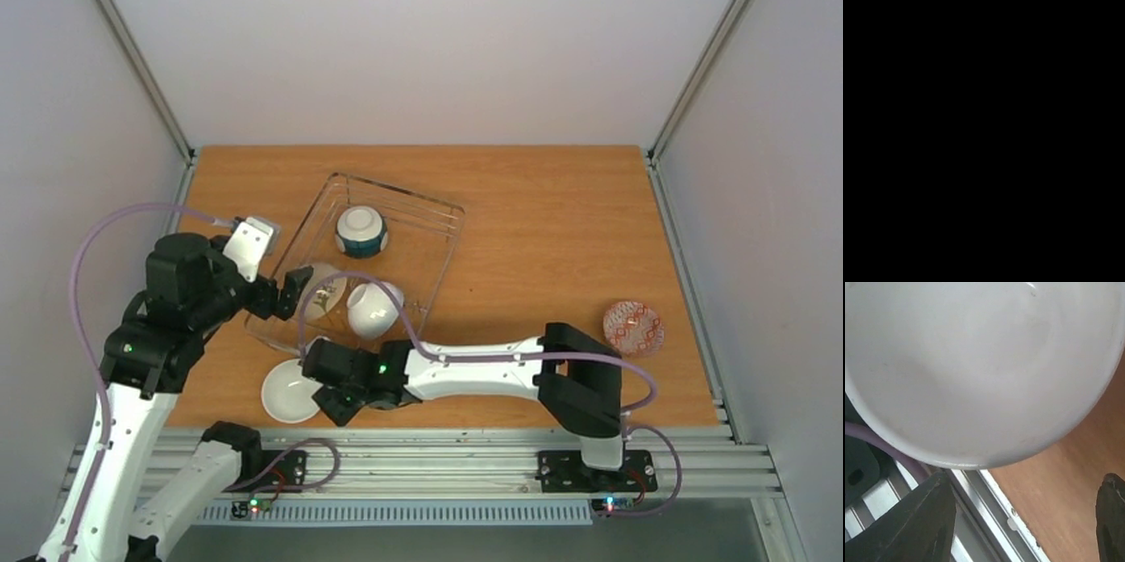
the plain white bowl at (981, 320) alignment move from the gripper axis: left 0.023 m; up 0.026 m
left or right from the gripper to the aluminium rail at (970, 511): left
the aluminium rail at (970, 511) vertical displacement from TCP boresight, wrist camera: down 0.070 m
